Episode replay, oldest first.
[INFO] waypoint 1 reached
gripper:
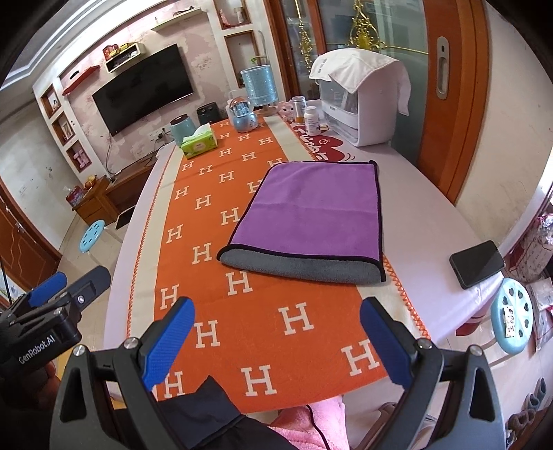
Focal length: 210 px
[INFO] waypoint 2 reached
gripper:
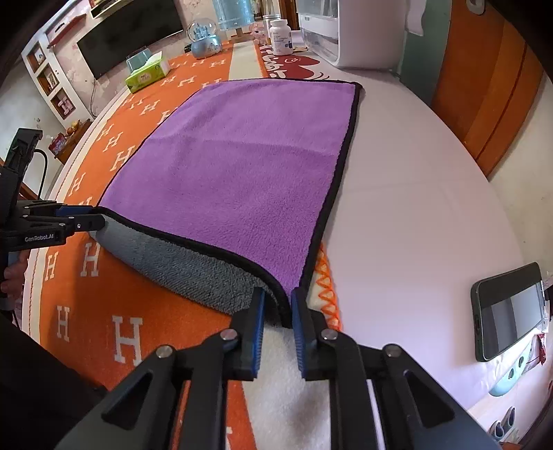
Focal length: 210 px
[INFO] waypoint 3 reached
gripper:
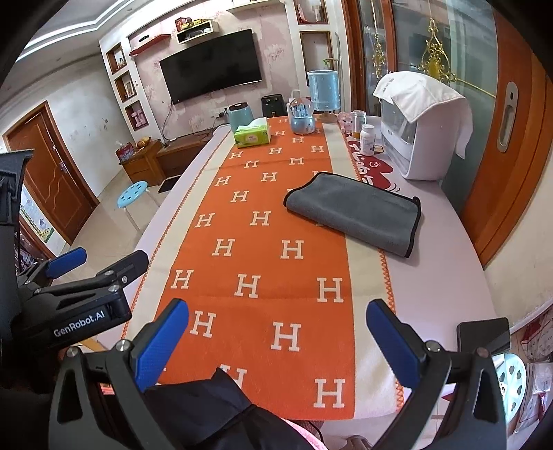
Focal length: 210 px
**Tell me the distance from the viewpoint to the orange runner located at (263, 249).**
43.0 cm

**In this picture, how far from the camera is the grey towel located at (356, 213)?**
43.6 cm

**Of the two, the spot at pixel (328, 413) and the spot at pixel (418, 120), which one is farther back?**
the spot at pixel (418, 120)

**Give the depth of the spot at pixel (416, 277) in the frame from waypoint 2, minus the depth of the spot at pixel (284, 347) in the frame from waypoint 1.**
-14.4 cm

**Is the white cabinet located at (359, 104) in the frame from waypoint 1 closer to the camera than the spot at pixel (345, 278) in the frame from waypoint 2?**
no

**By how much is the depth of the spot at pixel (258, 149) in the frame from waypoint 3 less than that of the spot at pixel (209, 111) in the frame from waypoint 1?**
98.6 cm

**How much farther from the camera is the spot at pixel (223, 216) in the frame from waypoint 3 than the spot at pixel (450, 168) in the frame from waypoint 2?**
34.2 cm

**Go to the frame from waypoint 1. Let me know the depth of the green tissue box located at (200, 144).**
71.3 cm

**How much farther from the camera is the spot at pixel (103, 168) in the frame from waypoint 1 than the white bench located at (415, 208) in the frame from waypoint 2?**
173.1 cm

